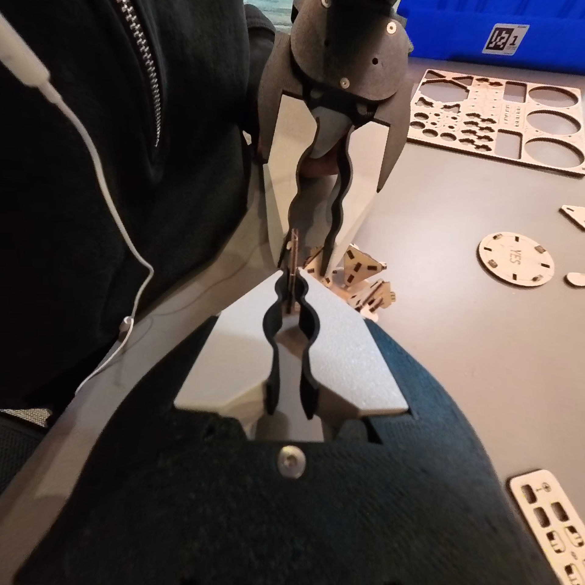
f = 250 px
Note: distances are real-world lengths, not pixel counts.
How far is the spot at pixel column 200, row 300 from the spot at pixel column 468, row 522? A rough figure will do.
18 cm
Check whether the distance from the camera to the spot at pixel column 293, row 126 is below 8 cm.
nope
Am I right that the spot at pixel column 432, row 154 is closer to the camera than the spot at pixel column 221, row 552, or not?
nope
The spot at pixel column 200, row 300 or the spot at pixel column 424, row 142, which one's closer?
the spot at pixel column 200, row 300
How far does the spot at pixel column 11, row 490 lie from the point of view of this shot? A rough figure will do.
14 cm
